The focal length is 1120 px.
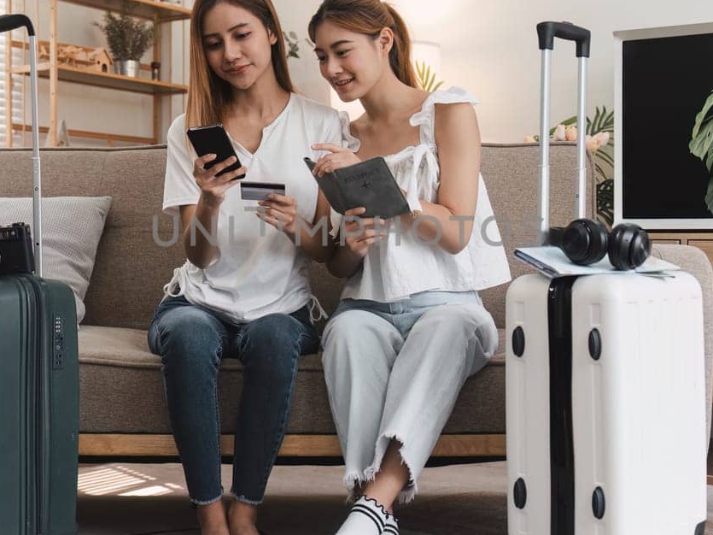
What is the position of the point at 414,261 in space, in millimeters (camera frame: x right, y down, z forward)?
(106, -11, 2051)

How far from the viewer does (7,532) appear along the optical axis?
1732 millimetres

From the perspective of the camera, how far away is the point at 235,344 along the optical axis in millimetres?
2065

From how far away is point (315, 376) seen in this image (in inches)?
80.2

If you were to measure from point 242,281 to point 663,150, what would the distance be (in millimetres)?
1819

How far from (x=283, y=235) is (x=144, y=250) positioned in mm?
552

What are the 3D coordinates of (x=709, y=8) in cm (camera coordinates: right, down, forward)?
(116, -85, 365)

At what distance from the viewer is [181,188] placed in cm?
219

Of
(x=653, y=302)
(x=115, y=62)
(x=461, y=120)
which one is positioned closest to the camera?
(x=653, y=302)

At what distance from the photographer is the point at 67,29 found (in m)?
4.48

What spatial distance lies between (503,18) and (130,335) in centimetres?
228

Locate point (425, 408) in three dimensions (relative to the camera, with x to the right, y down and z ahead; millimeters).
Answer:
(116, 235, 1894)

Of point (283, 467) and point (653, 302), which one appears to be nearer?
point (653, 302)

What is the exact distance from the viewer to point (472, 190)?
205 cm

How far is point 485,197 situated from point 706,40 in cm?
155

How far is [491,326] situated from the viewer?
2001mm

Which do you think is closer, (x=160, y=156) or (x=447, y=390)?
(x=447, y=390)

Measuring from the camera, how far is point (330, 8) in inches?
82.8

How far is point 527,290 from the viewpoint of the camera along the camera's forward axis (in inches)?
68.5

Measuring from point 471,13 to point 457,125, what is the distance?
2.26 metres

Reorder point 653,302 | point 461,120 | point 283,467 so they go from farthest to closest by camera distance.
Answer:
point 283,467 > point 461,120 > point 653,302

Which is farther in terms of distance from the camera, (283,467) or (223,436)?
(283,467)

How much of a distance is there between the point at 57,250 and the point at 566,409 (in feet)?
4.28
